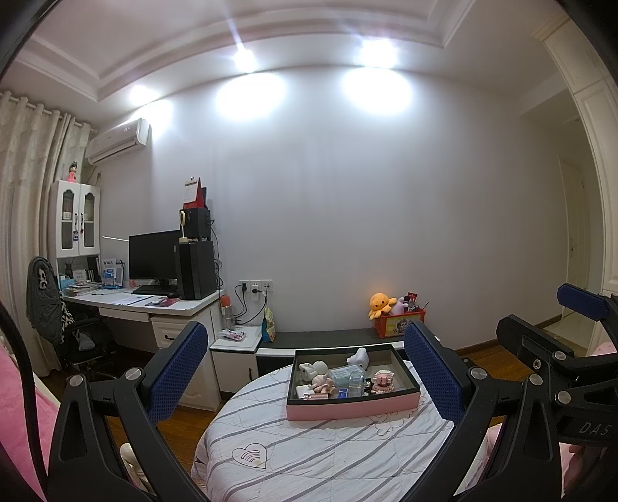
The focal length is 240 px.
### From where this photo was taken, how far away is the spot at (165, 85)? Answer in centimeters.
Roughly 147.3 cm.

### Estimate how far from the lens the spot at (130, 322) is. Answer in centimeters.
Roughly 177.8 cm.

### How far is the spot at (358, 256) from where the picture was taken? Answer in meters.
Roughly 1.630 m.

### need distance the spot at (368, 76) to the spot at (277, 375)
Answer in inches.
Roughly 86.4 in.

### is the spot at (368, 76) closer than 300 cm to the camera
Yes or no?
Yes.

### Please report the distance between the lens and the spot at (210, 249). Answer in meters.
Roughly 1.544 m.

